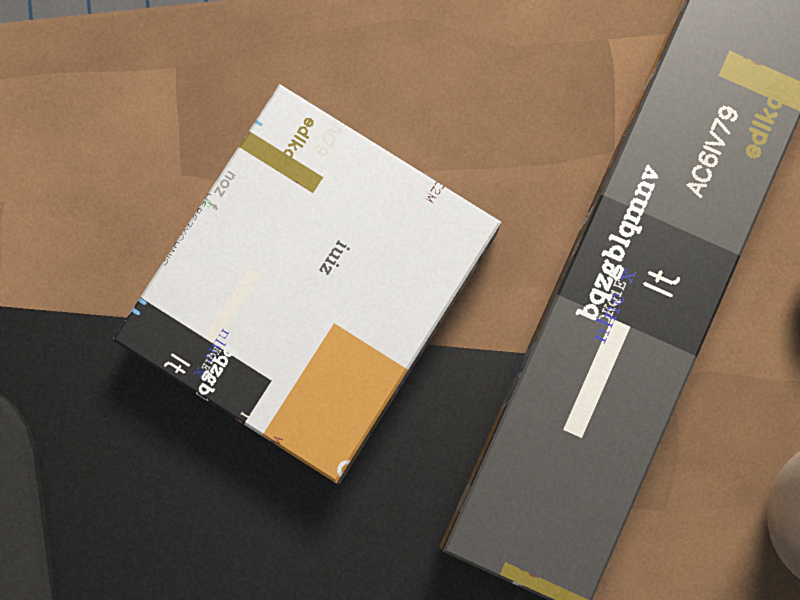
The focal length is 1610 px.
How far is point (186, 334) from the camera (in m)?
0.45
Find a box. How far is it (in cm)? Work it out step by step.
Pixel: (308, 283)
Edges: (225, 412), (390, 153)
Size in the image = sqrt((390 - 225)^2 + (412 - 153)^2) = 307 px
True size: about 8.7 cm
Depth = focal length * true size / size in the image = 1610 * 8.7 / 307 = 45.6 cm
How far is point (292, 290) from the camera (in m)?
0.46
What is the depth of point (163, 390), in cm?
48.0
